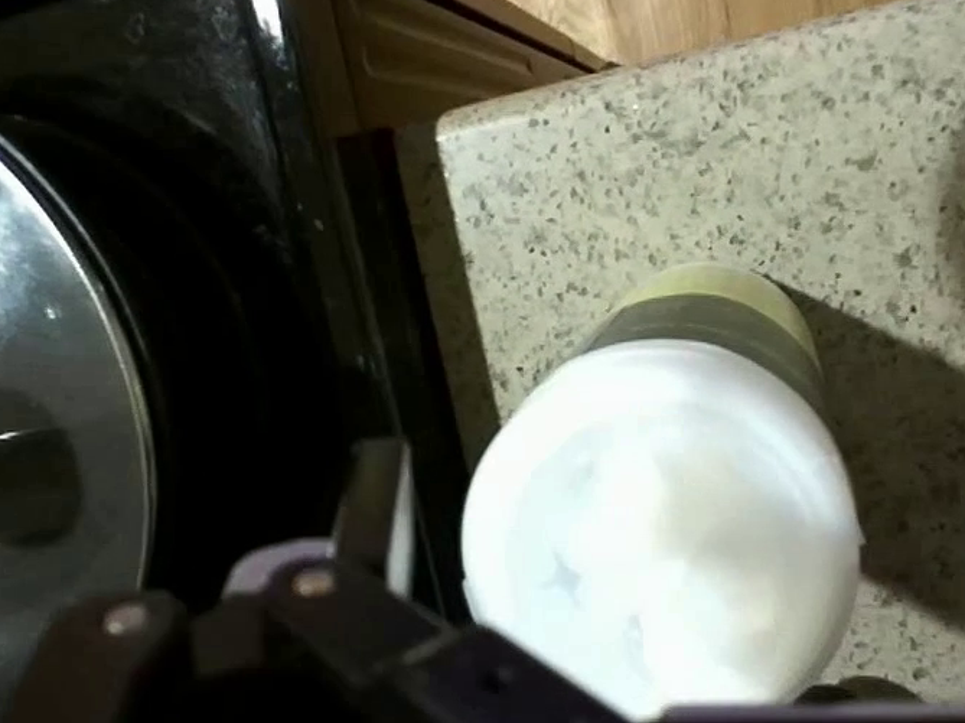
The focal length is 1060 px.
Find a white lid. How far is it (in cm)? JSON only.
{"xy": [662, 540], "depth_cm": 21.6}
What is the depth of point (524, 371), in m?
0.436
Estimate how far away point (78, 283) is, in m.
0.326
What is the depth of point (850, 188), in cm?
39.4
